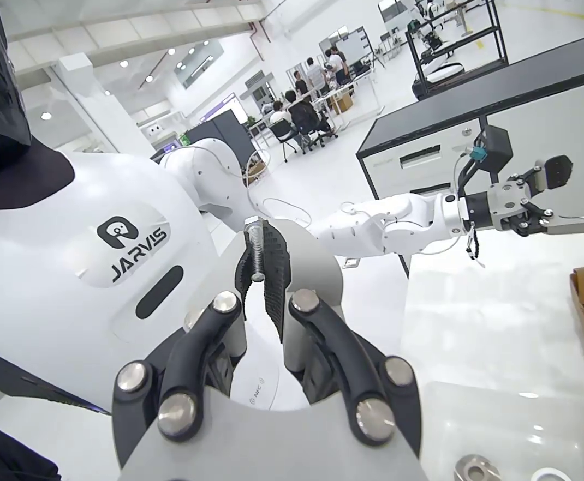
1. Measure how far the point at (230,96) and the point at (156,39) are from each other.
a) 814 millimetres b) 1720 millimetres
b
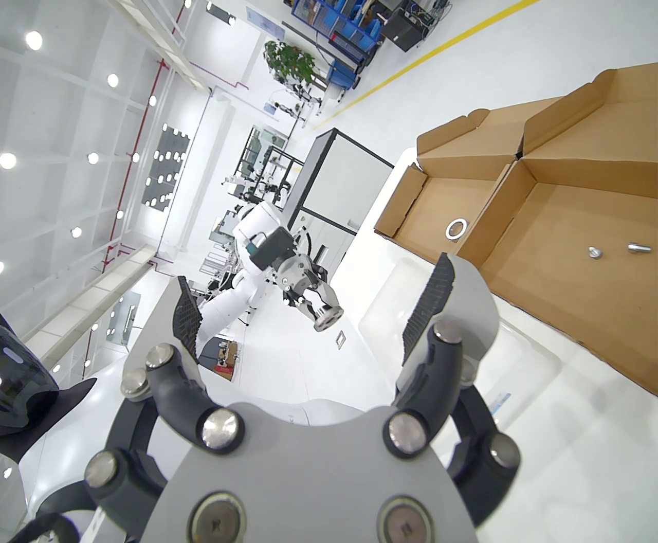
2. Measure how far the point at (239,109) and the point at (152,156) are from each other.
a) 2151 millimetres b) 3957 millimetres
a
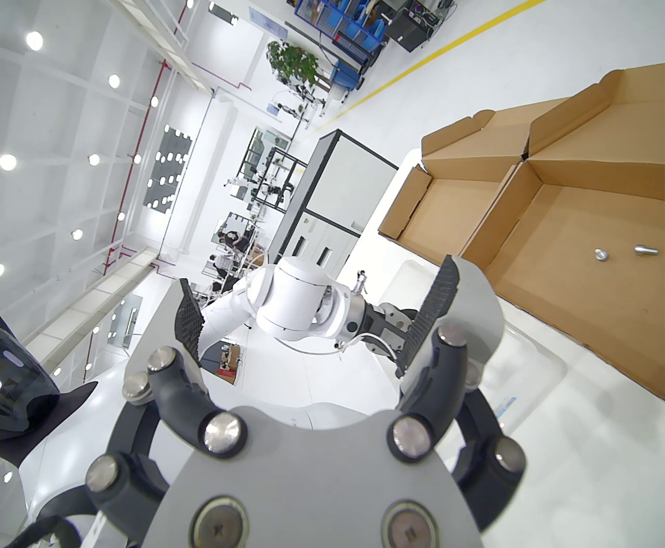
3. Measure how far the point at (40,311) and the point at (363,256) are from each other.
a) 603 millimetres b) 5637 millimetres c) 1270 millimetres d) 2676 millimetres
b
